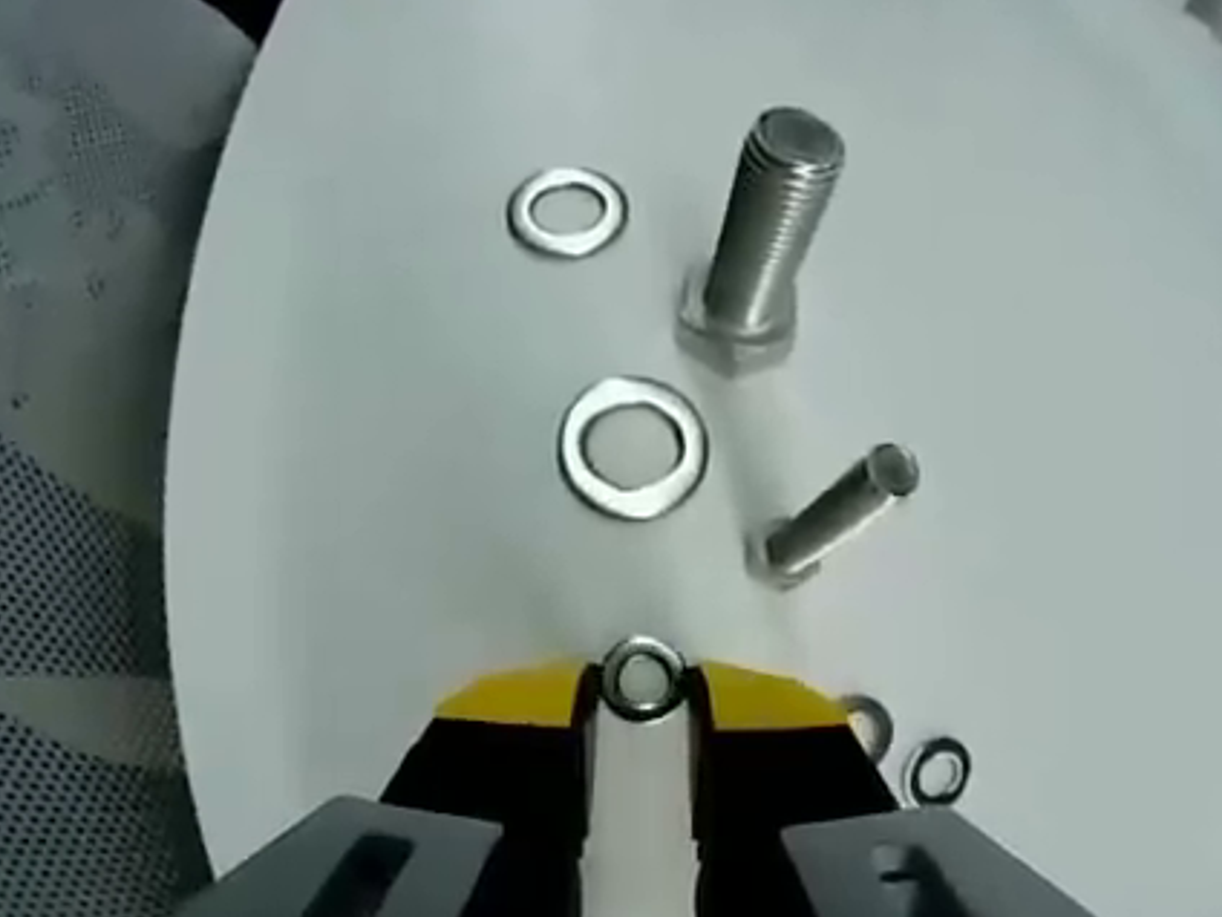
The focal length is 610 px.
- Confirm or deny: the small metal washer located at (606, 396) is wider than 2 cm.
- Yes
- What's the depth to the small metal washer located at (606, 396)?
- About 15.1 cm
